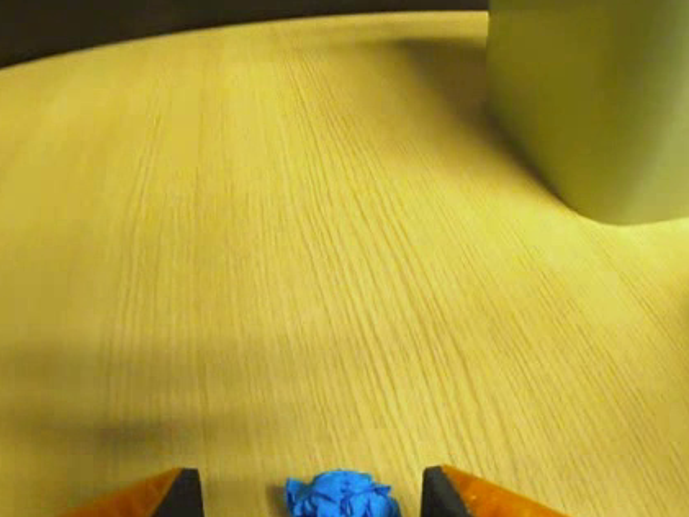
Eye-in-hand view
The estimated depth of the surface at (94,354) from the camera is 8.1 inches.
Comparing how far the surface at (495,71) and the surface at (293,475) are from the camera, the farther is the surface at (495,71).
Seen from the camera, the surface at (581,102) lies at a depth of 10.1 inches.
